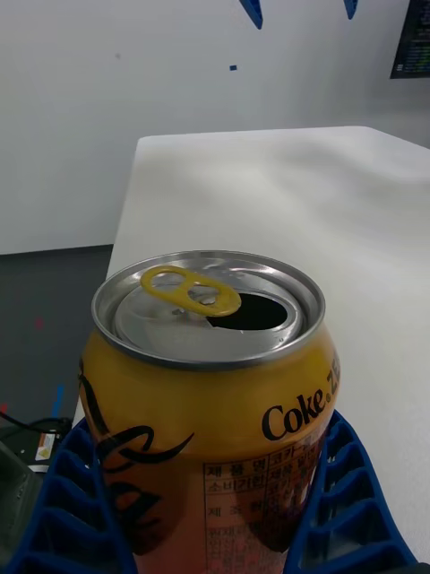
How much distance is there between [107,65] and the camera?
1.621 metres

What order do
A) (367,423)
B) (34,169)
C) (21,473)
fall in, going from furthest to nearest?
(34,169)
(21,473)
(367,423)

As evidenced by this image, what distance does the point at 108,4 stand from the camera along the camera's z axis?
1489 millimetres

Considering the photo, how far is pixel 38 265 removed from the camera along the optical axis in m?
2.171

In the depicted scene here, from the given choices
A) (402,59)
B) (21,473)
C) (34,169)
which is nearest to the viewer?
(21,473)

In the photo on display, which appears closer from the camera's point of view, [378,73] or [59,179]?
[378,73]

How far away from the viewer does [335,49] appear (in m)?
1.648

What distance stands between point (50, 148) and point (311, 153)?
1577 mm

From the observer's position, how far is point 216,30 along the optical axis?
1569 millimetres

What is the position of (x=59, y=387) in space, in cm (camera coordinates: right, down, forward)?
(-59.5, 38.5, 137.3)

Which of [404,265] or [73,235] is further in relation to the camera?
[73,235]

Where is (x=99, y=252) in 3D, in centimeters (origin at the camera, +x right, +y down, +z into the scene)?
(-72.5, -24.2, 229.2)

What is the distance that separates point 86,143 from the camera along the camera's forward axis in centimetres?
182.8

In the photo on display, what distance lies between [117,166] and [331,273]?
5.956 ft

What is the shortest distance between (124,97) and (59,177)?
56.6 cm

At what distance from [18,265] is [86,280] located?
504 millimetres

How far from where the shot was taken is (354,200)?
519 millimetres

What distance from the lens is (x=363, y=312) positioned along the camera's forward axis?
294 millimetres

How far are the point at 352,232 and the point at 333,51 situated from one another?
167.4cm

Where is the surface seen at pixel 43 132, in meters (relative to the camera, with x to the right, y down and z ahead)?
(-0.856, -0.803, 1.777)

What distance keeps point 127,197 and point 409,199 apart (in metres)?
0.426

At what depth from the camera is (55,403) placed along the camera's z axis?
131.1 centimetres

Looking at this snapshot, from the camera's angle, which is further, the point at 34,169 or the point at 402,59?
the point at 34,169
